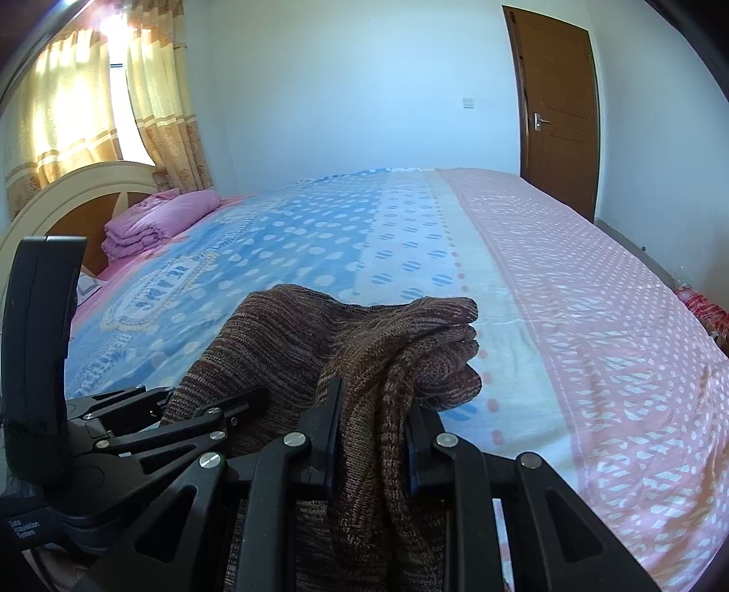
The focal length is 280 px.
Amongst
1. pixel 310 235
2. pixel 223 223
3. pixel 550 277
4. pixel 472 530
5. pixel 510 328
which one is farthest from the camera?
pixel 223 223

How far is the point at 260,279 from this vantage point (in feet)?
1.59

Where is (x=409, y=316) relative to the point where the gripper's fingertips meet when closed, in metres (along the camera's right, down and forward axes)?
(0.018, -0.035, 0.002)

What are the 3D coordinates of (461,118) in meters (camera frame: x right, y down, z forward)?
(0.736, -1.544, 1.734)

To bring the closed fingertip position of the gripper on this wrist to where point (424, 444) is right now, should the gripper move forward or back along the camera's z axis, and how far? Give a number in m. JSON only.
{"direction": "back", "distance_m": 0.052}

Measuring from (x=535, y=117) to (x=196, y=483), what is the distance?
2.63 m

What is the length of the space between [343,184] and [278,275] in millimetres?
798

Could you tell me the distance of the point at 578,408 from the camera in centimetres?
19.3

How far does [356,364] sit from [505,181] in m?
1.14

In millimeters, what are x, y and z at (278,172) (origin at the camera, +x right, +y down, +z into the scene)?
(-773, -1215, 2110)

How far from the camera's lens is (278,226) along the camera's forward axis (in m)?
0.73

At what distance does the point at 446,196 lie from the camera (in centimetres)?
76.1

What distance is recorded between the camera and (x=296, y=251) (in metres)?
0.56

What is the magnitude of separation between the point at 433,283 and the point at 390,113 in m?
2.06

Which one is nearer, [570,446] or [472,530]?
[472,530]

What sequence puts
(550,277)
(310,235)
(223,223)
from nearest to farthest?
1. (550,277)
2. (310,235)
3. (223,223)

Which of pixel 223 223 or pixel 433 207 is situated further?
pixel 223 223

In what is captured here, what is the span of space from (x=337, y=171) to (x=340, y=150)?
0.18 m

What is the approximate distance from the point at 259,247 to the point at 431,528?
2.151 ft

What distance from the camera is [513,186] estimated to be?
87.4cm

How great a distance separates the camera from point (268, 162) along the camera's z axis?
2055 mm

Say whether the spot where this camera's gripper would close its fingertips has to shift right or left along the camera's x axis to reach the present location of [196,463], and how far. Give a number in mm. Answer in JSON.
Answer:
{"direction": "left", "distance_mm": 50}

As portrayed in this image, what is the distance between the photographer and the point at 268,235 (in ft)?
2.23

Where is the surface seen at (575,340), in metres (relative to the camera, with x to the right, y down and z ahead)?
(0.241, 0.031, 0.261)

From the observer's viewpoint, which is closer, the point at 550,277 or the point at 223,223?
the point at 550,277

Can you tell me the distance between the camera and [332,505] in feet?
0.24

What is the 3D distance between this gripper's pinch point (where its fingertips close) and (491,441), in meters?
0.14
